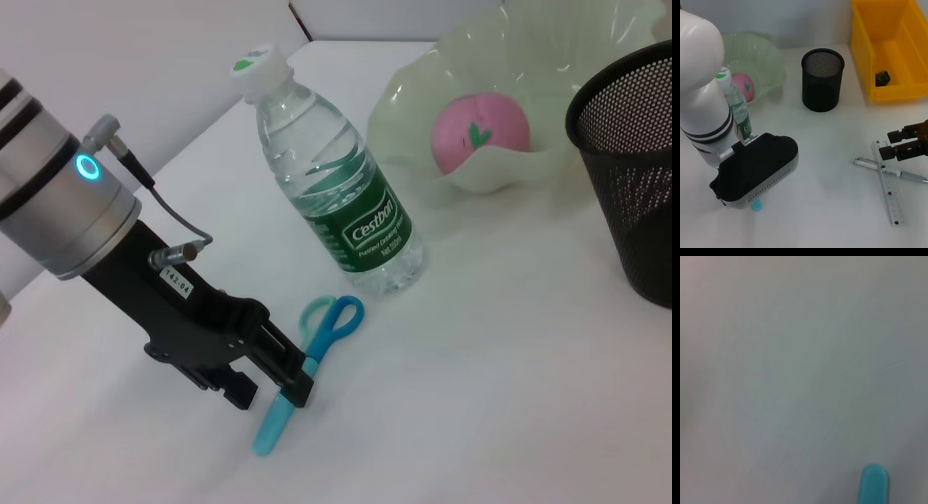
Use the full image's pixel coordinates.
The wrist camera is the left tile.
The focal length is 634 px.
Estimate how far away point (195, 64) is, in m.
0.845
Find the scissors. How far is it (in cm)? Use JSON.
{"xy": [309, 362], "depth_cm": 41.3}
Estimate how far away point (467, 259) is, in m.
0.421
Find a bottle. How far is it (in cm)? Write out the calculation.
Location: (336, 200)
Endpoints: (252, 50), (398, 289)
Span in the image = √((398 − 252)² + (289 − 50)²) = 280 px
Actual span ≈ 18.0 cm
Distance = focal length × actual span / span in the image = 634 × 18.0 / 280 = 40.8 cm
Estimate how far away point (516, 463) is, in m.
0.304
